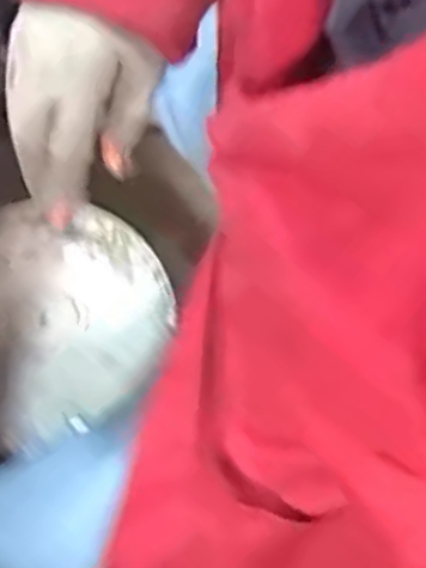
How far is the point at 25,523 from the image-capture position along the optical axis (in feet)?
1.822

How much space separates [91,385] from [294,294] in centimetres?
49.9

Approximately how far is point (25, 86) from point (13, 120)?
19mm

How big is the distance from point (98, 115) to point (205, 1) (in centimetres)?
8.4

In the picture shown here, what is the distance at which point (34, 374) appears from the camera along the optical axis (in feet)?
2.515

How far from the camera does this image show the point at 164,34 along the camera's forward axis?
415 millimetres

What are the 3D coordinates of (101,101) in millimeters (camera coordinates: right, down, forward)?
(-56, -91, 405)

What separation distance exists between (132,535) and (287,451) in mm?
130

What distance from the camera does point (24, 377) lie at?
76.6 cm

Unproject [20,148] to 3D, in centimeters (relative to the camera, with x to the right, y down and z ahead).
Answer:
(-9.7, -6.8, 40.8)

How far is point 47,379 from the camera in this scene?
76.8 cm

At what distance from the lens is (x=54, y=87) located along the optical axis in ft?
1.296

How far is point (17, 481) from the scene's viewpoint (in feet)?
1.881

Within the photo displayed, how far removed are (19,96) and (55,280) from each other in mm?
390

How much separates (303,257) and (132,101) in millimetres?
168

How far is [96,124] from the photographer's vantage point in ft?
1.342

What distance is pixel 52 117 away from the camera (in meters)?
0.399

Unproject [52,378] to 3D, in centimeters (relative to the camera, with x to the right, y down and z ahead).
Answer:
(-15.0, 8.7, 76.9)
